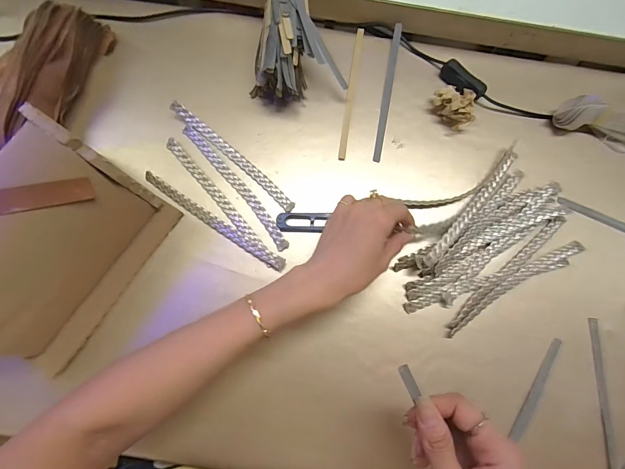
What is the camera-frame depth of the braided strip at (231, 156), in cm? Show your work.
Opposite edges: (171, 102), (292, 208)
Real span across the view ≈ 19.0 cm
Apparent span = √((292 - 171)² + (208 - 102)²) = 161 px
Focal length ≈ 330 px
Depth = focal length · real span / apparent span = 330 · 19.0 / 161 = 38.9 cm
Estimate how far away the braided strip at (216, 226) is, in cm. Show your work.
Opposite edges: (145, 177), (284, 267)
Real span across the view ≈ 18.7 cm
Apparent span = √((284 - 145)² + (267 - 177)²) = 166 px
Depth = focal length · real span / apparent span = 330 · 18.7 / 166 = 37.2 cm
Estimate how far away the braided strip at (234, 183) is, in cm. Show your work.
Opposite edges: (186, 124), (287, 248)
Real span across the view ≈ 18.6 cm
Apparent span = √((287 - 186)² + (248 - 124)²) = 160 px
Depth = focal length · real span / apparent span = 330 · 18.6 / 160 = 38.4 cm
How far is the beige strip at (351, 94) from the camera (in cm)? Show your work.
Opposite edges: (360, 28), (340, 160)
Real span across the view ≈ 16.8 cm
Apparent span = √((360 - 340)² + (160 - 28)²) = 134 px
Depth = focal length · real span / apparent span = 330 · 16.8 / 134 = 41.4 cm
